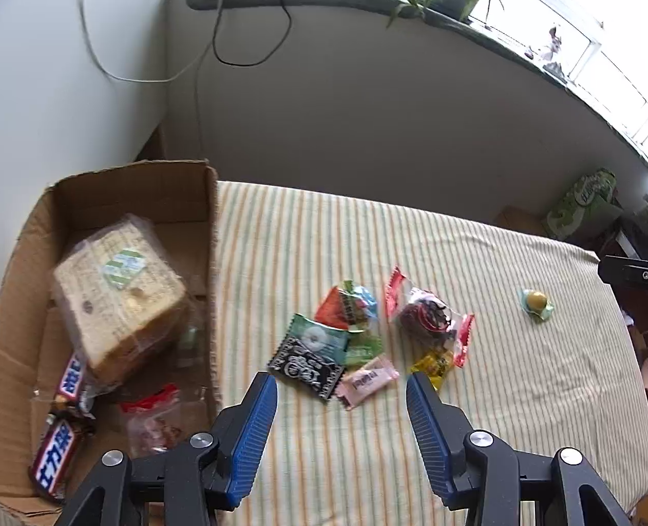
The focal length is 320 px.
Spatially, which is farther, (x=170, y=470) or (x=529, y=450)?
(x=529, y=450)

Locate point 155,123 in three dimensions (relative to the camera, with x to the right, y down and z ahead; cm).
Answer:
(-35.1, -29.7, 54.7)

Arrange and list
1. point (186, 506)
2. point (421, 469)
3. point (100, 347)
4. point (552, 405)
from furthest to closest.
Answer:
point (552, 405) > point (421, 469) > point (100, 347) > point (186, 506)

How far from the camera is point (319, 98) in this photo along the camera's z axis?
595 mm

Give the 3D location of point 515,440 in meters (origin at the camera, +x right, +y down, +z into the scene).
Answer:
(0.168, 0.152, 0.208)

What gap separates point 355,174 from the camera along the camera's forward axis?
763 millimetres

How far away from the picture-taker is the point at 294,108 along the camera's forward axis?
609 mm

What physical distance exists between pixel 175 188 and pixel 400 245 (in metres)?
0.216

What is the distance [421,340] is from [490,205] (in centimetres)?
77.0

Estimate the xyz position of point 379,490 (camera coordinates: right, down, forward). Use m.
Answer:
(0.036, 0.154, 0.172)

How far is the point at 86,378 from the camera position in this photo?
0.486ft

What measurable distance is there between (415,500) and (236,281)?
21.6cm

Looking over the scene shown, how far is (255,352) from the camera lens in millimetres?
217

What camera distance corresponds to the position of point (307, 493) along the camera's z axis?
164 millimetres

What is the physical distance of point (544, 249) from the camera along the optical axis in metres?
0.371

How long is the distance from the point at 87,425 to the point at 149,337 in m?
0.075

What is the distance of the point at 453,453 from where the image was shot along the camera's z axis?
0.065 m

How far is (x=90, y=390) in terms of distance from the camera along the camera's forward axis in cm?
14.1

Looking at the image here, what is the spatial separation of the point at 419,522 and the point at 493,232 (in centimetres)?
33.5

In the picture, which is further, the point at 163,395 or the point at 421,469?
the point at 421,469

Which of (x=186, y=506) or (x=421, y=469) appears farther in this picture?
(x=421, y=469)

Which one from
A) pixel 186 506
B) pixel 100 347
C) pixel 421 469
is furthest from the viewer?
pixel 421 469

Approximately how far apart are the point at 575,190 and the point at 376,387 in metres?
0.935
